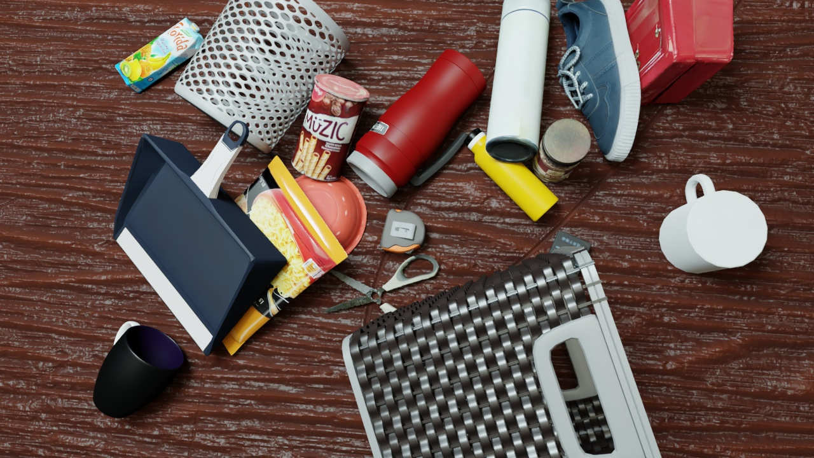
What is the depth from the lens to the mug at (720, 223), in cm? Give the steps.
Edges: (672, 210), (758, 255)
Real span across the view ≈ 12.1 cm
Apparent span = √((758 - 672)² + (255 - 210)²) = 97 px
Focal length ≈ 580 px
Distance = focal length · real span / apparent span = 580 · 12.1 / 97 = 72.4 cm
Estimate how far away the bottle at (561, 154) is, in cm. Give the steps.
Edges: (580, 121), (541, 180)
Real span across the view ≈ 8.9 cm
Apparent span = √((580 - 541)² + (180 - 121)²) = 71 px
Distance = focal length · real span / apparent span = 580 · 8.9 / 71 = 72.7 cm
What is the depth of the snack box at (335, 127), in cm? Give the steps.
Edges: (345, 78), (312, 179)
Real span across the view ≈ 13.8 cm
Apparent span = √((345 - 312)² + (179 - 78)²) = 106 px
Distance = focal length · real span / apparent span = 580 · 13.8 / 106 = 75.5 cm
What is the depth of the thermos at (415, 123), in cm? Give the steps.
Edges: (471, 61), (363, 181)
Real span across the view ≈ 21.6 cm
Apparent span = √((471 - 363)² + (181 - 61)²) = 161 px
Distance = focal length · real span / apparent span = 580 · 21.6 / 161 = 77.8 cm
